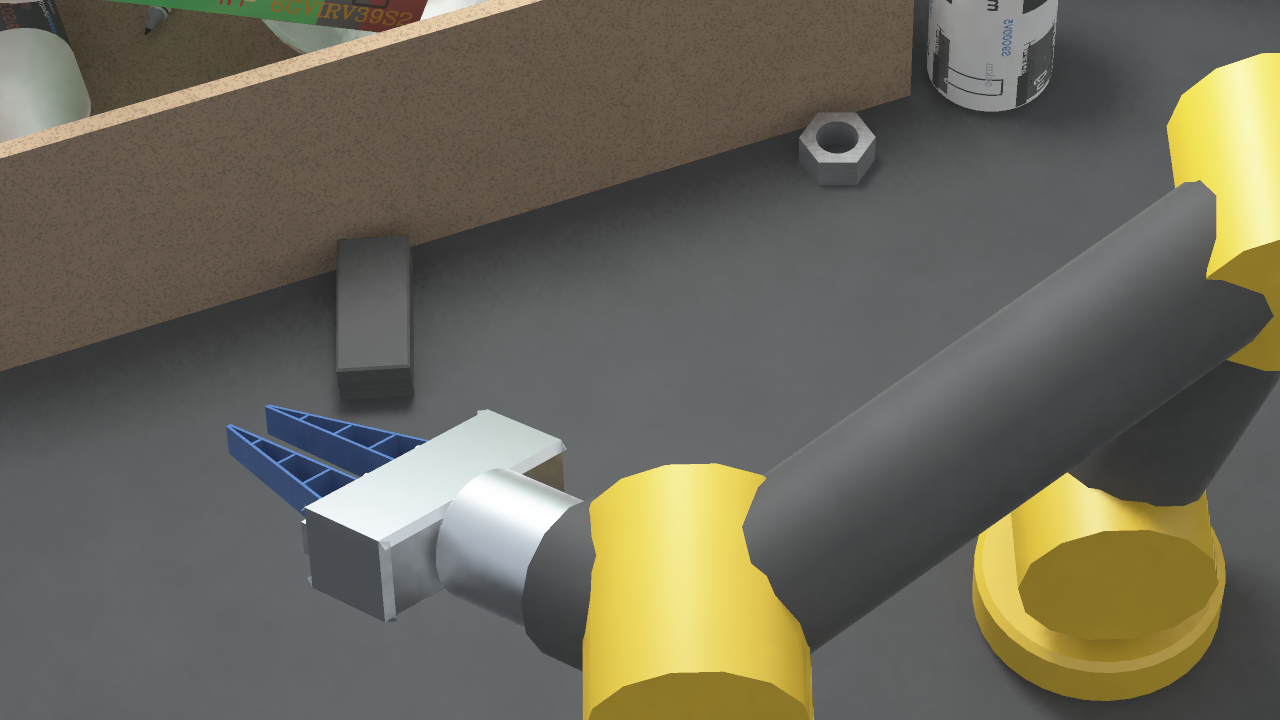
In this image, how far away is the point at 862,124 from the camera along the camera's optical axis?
6.617ft

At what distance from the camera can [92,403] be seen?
193.9 cm

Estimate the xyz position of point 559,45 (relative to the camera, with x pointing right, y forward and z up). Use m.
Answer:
(-0.045, 1.914, 0.174)

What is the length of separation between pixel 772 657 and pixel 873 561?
2.72 inches

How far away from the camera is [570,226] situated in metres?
2.004

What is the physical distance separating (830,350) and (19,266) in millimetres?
451

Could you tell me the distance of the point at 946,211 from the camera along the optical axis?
2.001m

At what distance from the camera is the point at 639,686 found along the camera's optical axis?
1.462 meters

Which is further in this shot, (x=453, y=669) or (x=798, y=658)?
(x=453, y=669)

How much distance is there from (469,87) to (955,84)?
303 mm

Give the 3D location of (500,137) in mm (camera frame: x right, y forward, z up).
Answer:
(-79, 1955, 126)

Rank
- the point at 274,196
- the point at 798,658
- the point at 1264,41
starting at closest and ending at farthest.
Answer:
the point at 798,658, the point at 274,196, the point at 1264,41

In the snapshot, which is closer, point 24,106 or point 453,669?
point 453,669

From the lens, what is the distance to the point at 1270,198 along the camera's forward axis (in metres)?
1.528

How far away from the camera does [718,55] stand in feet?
6.456

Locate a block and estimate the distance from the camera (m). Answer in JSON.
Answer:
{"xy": [374, 318], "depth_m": 1.931}

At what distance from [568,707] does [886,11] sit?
1.510 ft

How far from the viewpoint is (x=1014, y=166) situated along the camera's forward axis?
2.020m
